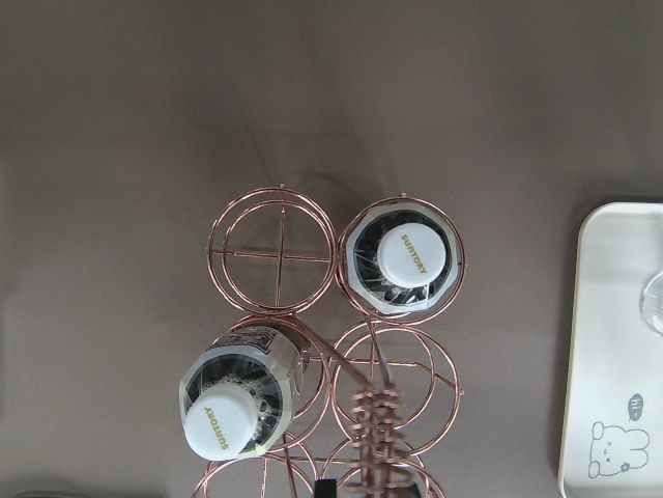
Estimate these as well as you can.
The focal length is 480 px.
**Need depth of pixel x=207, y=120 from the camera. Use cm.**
42.7 cm.

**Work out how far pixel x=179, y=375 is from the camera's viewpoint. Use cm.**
Roughly 44.9 cm from the viewpoint.

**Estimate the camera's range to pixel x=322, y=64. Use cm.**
Maybe 42.9 cm.

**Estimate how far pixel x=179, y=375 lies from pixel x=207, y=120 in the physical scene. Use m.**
Roughly 0.234 m.

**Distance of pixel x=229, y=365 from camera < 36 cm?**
Yes.

